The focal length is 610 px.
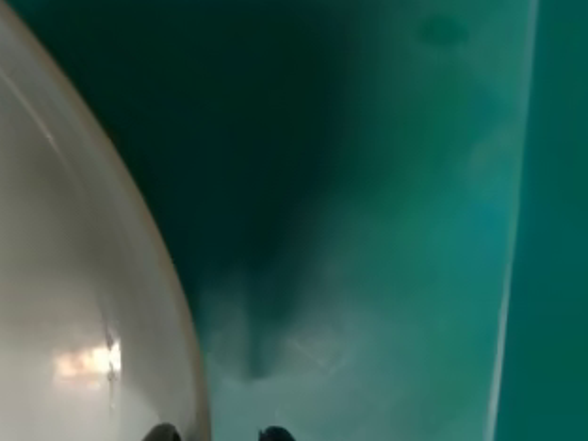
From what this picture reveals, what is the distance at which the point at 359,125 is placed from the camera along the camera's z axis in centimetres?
9.3

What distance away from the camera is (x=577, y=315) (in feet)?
0.328

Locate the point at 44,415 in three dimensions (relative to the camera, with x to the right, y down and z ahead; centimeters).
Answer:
(-4.3, 3.4, 10.0)

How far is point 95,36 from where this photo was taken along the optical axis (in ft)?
0.273

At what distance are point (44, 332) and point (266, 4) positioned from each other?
62 millimetres

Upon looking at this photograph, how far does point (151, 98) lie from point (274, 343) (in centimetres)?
4.6

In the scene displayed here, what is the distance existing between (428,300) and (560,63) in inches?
1.61

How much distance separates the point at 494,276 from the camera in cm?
10.5

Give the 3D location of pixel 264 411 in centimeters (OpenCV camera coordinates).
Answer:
(-0.5, 3.4, 10.9)

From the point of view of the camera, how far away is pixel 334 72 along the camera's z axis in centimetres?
8.9

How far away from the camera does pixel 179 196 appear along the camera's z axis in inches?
3.65

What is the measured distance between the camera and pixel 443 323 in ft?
0.352

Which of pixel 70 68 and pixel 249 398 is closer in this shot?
pixel 70 68

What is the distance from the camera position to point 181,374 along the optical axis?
0.103 metres

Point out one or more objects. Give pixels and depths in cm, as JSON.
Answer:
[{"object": "tray floor", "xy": [411, 257], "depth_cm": 10.2}]
